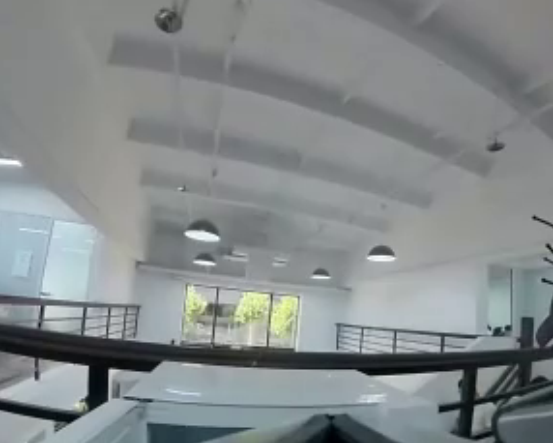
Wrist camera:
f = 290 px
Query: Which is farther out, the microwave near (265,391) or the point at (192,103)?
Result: point at (192,103)
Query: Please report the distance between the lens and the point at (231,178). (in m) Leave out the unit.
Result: 5.31
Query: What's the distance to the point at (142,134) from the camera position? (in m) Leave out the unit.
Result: 4.41
